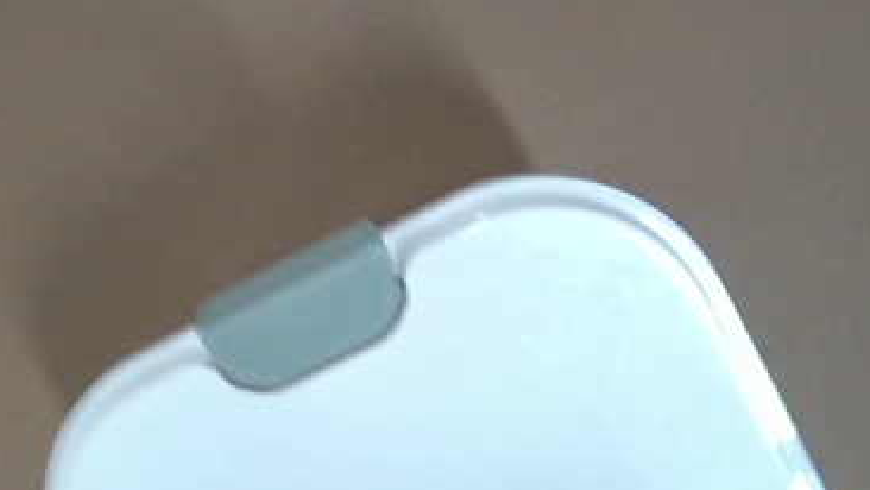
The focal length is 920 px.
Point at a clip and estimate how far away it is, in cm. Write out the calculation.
Position in the image: (293, 303)
Opposite edges: (210, 360), (397, 267)
Size in the image = √((397 - 210)² + (360 - 267)²) = 209 px
Real size ≈ 6.5 cm
Depth = focal length × real size / size in the image = 920 × 6.5 / 209 = 28.6 cm
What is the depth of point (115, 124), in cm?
44.1
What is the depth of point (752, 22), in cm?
41.0
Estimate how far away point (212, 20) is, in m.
0.43
